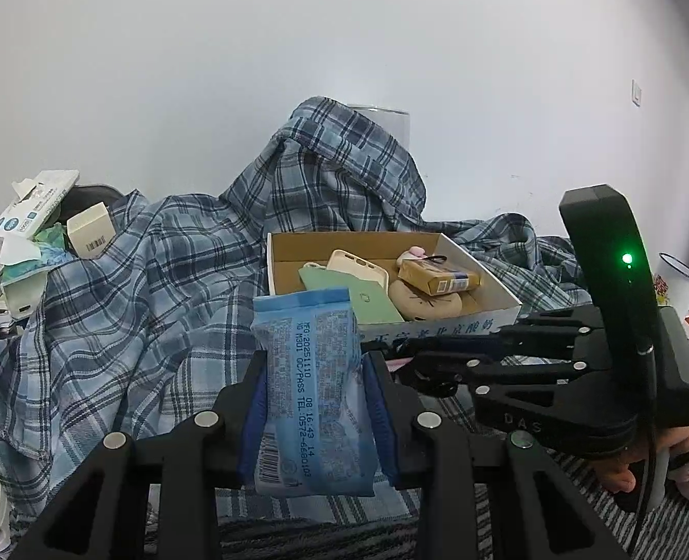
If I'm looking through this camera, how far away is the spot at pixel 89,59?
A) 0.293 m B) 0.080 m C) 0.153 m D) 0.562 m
A
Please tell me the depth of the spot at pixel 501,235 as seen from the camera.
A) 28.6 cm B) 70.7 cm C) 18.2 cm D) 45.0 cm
D
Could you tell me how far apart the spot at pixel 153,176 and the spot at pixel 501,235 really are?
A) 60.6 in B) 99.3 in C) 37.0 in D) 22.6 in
D
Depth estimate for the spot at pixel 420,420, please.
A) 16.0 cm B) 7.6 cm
B
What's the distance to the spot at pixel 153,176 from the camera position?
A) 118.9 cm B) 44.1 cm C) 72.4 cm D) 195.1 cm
B
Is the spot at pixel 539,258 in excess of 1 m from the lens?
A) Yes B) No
B
